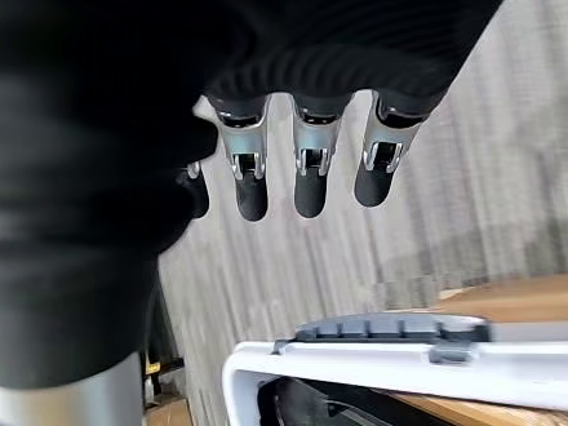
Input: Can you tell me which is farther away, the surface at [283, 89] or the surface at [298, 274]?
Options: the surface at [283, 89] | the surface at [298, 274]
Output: the surface at [298, 274]
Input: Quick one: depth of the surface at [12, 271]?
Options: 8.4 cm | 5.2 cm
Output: 5.2 cm
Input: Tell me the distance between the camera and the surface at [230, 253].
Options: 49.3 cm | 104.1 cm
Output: 104.1 cm
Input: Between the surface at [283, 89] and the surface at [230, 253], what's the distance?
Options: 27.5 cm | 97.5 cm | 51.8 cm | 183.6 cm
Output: 97.5 cm
